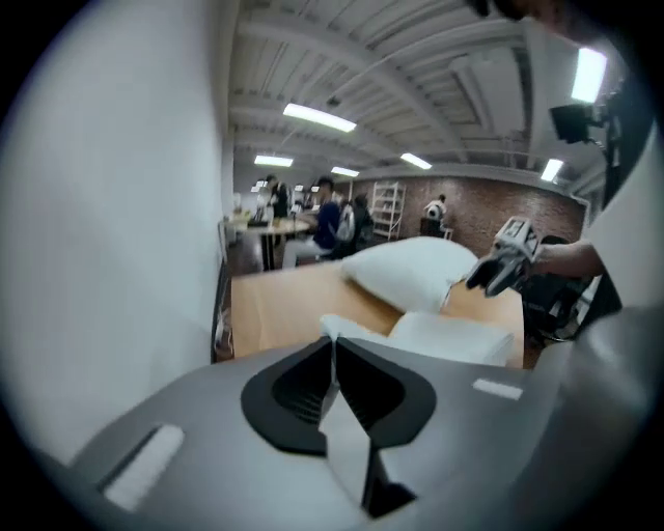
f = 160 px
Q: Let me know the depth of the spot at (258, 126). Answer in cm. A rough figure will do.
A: Maybe 290 cm.
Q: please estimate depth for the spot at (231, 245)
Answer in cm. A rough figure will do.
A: It's 350 cm away.
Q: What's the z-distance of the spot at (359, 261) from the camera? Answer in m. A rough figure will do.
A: Around 0.56 m.
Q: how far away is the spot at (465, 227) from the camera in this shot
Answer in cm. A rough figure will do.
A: The camera is 363 cm from the spot at (465, 227).
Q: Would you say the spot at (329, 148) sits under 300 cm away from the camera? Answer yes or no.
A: No.
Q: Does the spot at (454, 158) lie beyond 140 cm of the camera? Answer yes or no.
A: Yes.
